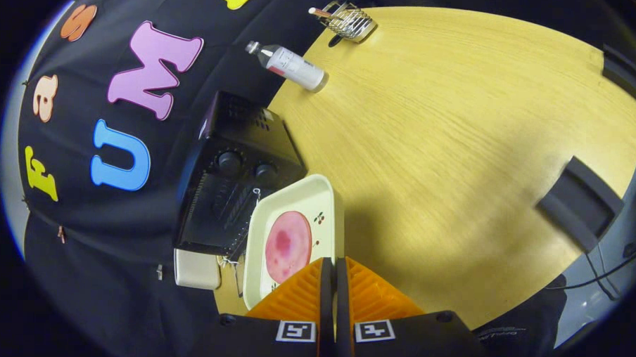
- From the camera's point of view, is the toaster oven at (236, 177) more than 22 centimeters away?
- Yes.
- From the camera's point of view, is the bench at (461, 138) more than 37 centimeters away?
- No.
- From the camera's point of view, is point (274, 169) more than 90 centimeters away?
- No.
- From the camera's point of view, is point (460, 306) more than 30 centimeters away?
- No.
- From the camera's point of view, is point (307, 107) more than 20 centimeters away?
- Yes.
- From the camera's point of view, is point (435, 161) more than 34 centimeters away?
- No.
